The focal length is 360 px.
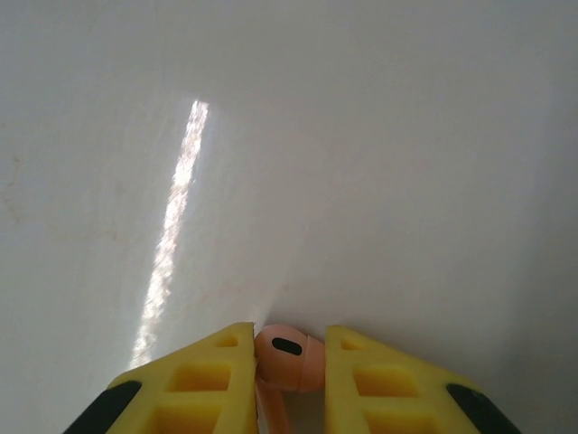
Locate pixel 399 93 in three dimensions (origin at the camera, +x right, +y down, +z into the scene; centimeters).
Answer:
(3.0, -3.3, 9.6)

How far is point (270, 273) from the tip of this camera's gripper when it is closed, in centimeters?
2.0

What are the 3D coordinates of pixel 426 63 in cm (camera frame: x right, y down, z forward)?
(3.8, -4.1, 9.5)

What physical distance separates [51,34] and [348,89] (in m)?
0.10

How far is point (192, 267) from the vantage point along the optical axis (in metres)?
0.10

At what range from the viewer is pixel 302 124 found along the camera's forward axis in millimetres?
100

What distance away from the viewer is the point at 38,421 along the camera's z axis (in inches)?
4.30

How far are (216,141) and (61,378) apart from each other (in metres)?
0.09

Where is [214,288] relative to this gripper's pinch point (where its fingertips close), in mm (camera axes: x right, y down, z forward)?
(-22, -13, 8)

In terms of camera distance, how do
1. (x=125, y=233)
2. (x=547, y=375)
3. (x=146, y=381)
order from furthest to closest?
(x=125, y=233) > (x=547, y=375) > (x=146, y=381)

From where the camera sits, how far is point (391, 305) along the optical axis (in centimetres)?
9.3

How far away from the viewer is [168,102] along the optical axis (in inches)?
4.22

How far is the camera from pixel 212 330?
101mm

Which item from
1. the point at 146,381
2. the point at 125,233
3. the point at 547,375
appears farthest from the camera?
the point at 125,233

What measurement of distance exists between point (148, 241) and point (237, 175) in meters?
0.03

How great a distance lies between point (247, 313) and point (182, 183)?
4.2 centimetres

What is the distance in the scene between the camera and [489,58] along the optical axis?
0.302 ft

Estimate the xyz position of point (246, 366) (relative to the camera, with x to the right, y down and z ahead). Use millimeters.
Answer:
(-8, 29, 69)

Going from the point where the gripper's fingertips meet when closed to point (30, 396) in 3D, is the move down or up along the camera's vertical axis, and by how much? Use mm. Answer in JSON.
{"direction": "down", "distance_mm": 22}

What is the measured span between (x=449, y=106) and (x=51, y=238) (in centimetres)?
12.4

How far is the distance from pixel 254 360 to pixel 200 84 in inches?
3.11

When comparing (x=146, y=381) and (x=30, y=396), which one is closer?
(x=146, y=381)

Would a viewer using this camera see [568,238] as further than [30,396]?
No

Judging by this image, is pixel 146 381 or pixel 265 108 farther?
pixel 265 108

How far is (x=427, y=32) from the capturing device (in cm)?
9.5

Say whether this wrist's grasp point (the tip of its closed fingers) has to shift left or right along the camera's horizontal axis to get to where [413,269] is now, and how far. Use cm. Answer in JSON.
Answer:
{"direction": "right", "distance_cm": 3.2}

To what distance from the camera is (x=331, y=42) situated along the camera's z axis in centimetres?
10.0
